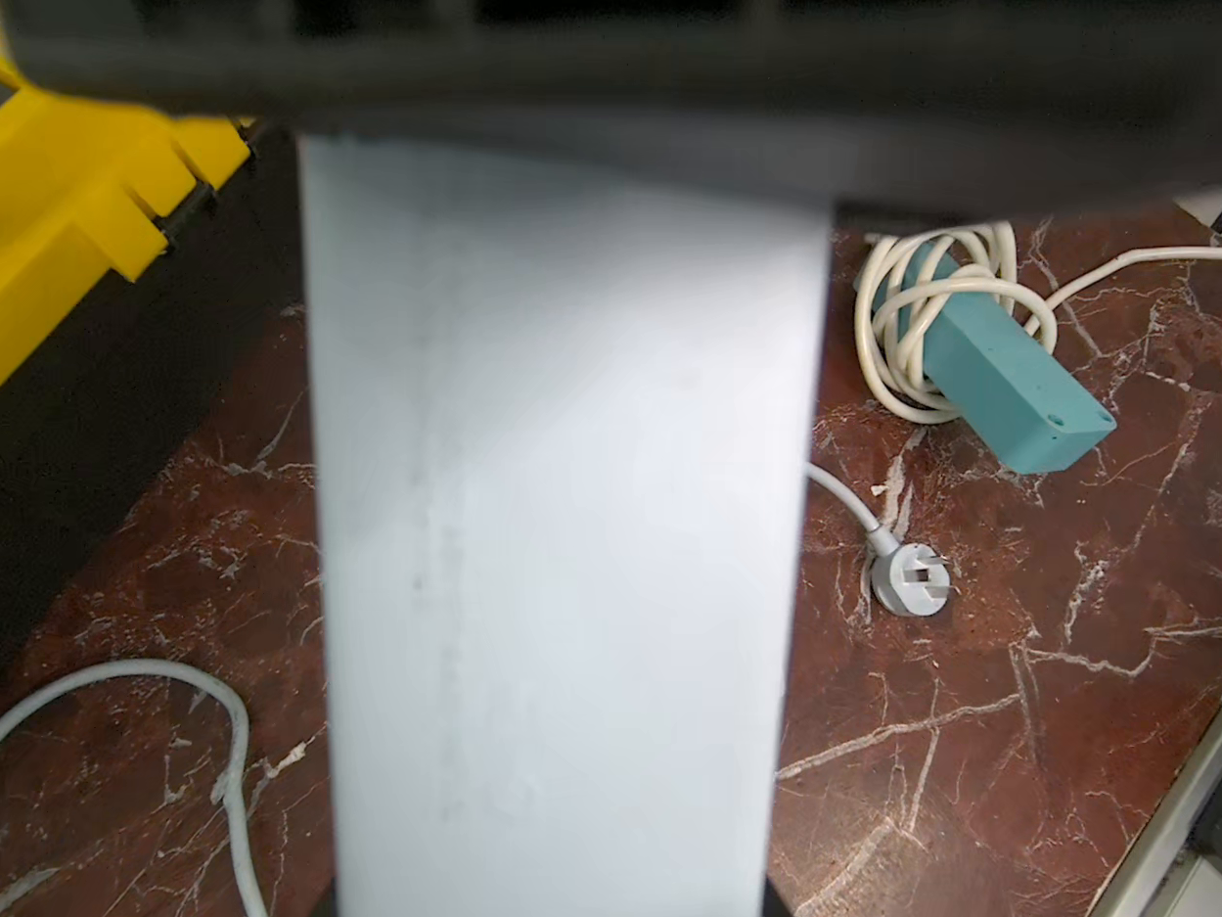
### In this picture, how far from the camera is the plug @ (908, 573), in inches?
14.1 in

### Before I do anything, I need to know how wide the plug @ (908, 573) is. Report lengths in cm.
4.1 cm

